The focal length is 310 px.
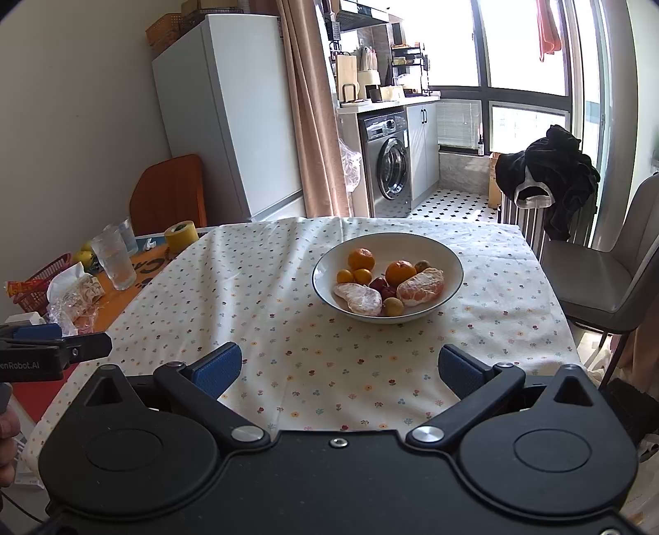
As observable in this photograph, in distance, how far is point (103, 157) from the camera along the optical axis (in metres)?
1.029

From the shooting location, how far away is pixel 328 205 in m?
1.464

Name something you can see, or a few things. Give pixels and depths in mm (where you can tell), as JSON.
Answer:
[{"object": "white bowl", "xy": [451, 257], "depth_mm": 424}, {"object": "grey chair", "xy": [610, 288]}, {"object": "desk", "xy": [515, 329], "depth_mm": 335}]

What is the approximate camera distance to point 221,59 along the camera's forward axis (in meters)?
0.873

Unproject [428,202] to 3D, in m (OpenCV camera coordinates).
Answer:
(0.780, -0.604, 2.555)

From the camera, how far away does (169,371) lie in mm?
81

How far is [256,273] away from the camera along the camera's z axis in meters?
0.532

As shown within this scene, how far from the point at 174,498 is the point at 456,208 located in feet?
8.689

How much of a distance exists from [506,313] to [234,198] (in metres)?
1.102

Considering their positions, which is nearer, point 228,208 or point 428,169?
point 228,208

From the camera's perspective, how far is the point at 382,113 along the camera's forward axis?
1.780 metres

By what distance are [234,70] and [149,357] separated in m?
1.060

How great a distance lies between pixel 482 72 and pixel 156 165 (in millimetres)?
2597

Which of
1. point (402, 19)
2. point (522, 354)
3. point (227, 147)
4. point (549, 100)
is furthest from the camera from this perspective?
point (402, 19)

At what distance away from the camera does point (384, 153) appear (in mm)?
1877

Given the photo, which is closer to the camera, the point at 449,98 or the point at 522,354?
the point at 522,354

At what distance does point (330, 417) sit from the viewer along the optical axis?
282 millimetres

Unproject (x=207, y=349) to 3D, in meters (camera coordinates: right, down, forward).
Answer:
(-0.174, 0.103, 0.376)
